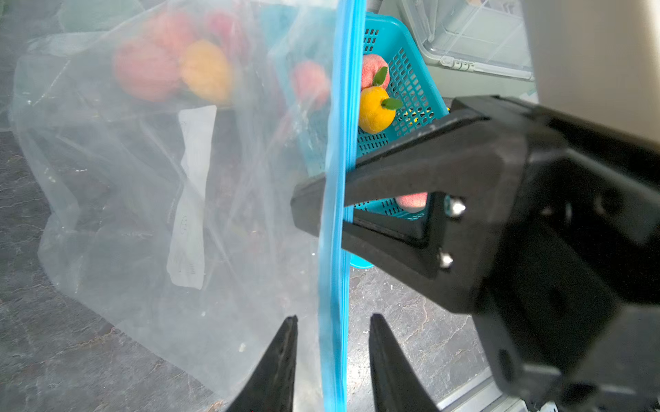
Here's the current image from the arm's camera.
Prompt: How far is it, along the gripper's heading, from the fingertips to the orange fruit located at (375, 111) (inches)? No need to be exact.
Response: approx. 14 inches

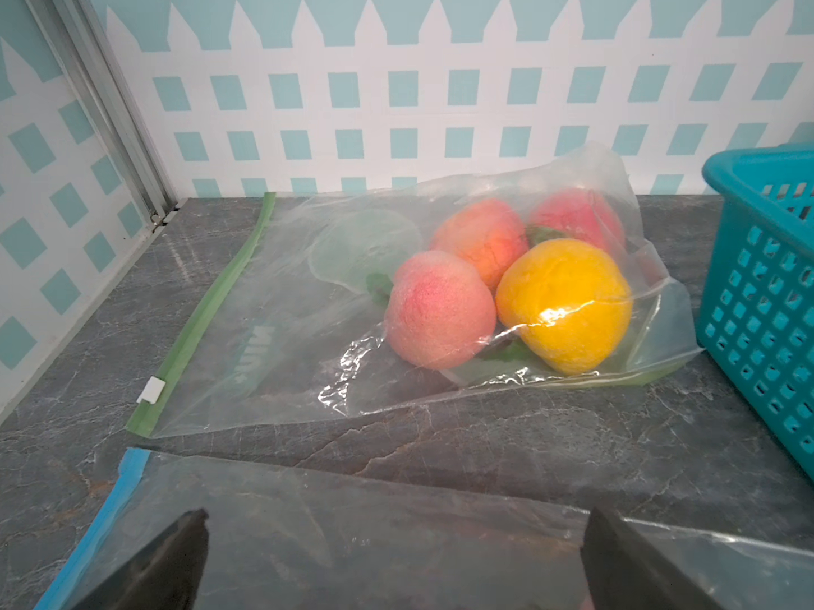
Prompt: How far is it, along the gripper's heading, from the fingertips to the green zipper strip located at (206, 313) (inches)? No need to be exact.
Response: approx. 8 inches

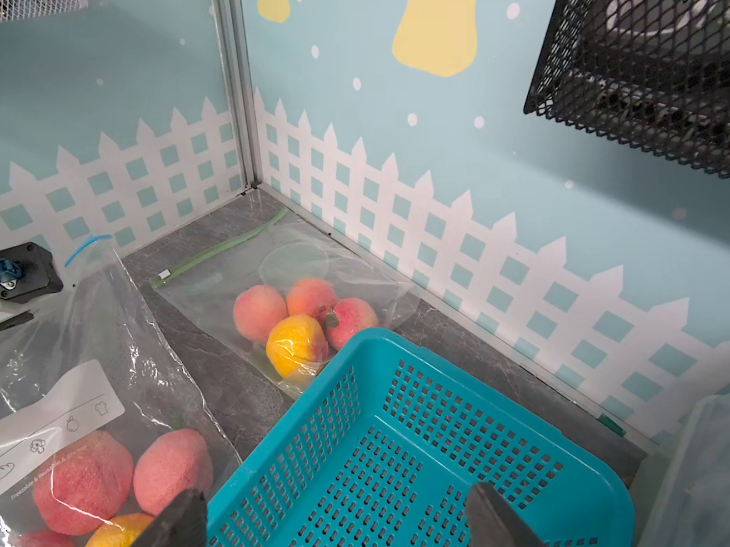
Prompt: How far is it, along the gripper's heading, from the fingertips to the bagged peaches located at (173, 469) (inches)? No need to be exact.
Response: approx. 7 inches

